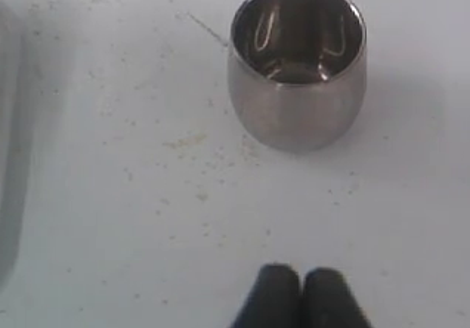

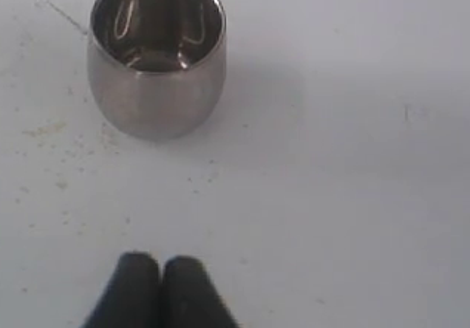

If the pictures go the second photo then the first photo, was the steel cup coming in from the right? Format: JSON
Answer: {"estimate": "no"}
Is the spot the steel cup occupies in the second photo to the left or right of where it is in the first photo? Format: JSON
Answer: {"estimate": "left"}
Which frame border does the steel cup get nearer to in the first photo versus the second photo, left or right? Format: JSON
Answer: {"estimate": "right"}
